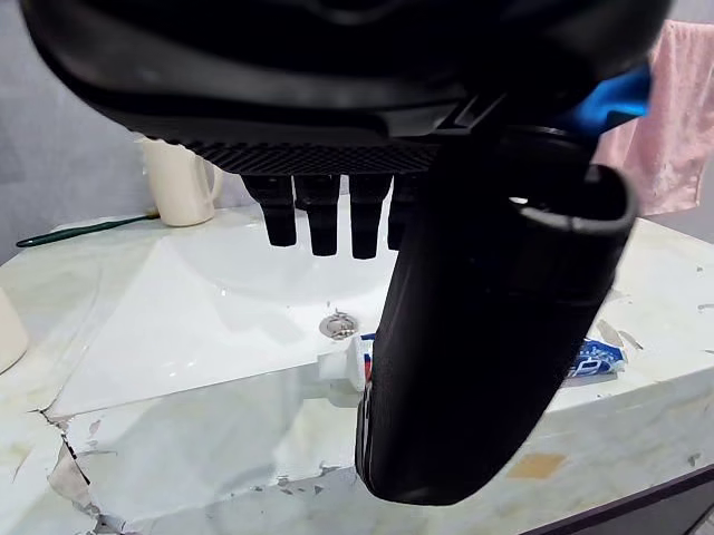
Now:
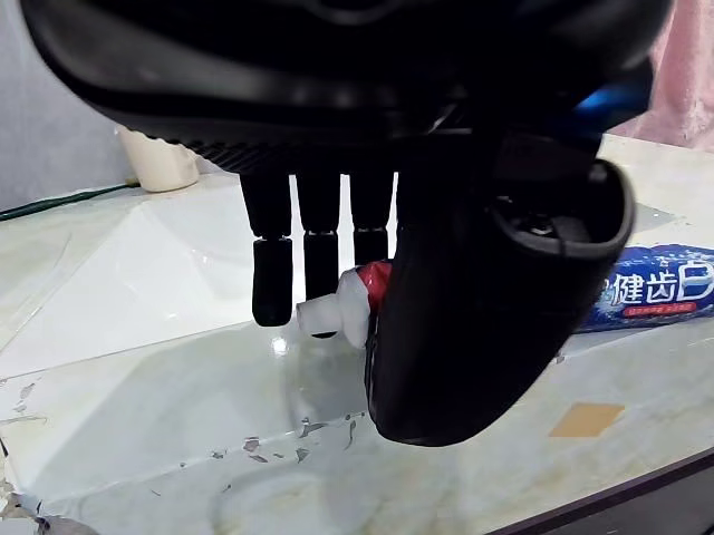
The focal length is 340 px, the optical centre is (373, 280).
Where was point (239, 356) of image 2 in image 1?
[268, 404]
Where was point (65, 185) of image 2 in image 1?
[88, 213]
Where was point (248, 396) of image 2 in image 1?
[277, 440]
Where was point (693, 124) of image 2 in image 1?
[663, 183]
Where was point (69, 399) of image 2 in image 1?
[134, 436]
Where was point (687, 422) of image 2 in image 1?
[624, 469]
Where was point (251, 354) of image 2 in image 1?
[278, 404]
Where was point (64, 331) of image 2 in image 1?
[111, 369]
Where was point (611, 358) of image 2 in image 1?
[555, 420]
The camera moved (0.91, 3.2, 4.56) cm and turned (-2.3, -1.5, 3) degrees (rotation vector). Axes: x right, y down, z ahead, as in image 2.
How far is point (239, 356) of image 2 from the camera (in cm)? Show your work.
Same point in image 1: (268, 404)
Lens distortion: small
With the camera's turn undone = (268, 404) rotated by (2.3, 1.5, -3) degrees = (285, 393)
Parallax in x = 285 - 239 = 46 px
Pixels from centre = 285 - 373 = -88 px
Depth = (focal length · move right - pixels from centre · move ahead) / parallax = (340 · 0.91 - (-88) · 4.56) / 46 = (309.4 - (-401.28)) / 46 = 710.68 / 46 = 15.4 cm
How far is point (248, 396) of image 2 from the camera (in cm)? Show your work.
Same point in image 1: (277, 440)
Lens distortion: small
With the camera's turn undone = (277, 440) rotated by (2.3, 1.5, -3) degrees = (296, 427)
Parallax in x = 296 - 248 = 48 px
Pixels from centre = 296 - 373 = -77 px
Depth = (focal length · move right - pixels from centre · move ahead) / parallax = (340 · 0.91 - (-77) · 4.56) / 48 = (309.4 - (-351.12)) / 48 = 660.52 / 48 = 13.8 cm
